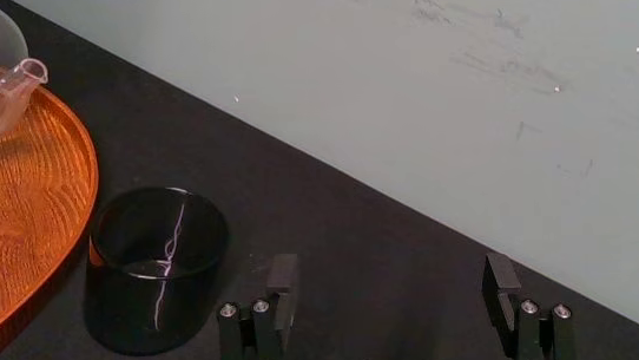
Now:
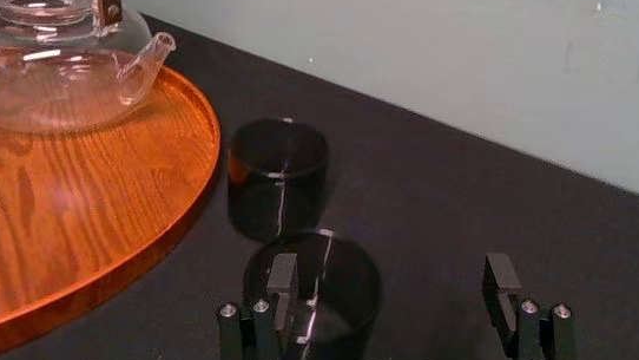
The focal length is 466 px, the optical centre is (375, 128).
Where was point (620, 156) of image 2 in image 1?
[561, 248]
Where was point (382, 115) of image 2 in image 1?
[309, 175]
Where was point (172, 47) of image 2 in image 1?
[43, 79]
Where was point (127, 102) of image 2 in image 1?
out of view
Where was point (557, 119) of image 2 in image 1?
[499, 202]
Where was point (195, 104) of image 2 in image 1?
[76, 144]
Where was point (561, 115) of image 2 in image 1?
[505, 197]
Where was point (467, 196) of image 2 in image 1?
[395, 289]
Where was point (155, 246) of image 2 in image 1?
out of view
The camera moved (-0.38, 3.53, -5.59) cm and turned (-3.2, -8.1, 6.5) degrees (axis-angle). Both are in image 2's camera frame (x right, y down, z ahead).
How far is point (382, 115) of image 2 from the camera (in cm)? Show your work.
In image 1: (309, 175)
Lens distortion: small
Without the rotation = (309, 175) rotated by (3.2, 8.1, -6.5) degrees = (380, 152)
Disparity in y = 152 − 115 = 37 px
Pixels from centre = 152 − 128 = 24 px
Depth = (focal length × move down − pixels from centre × move ahead) ÷ disparity = (466 × 3.53 − 24 × (-5.59)) ÷ 37 = (1644.98 − (-134.16)) ÷ 37 = 1779.14 ÷ 37 = 48.1 cm
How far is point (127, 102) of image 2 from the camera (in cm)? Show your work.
In image 1: out of view, so can't triangulate
Depth by eye ≈ 36.2 cm
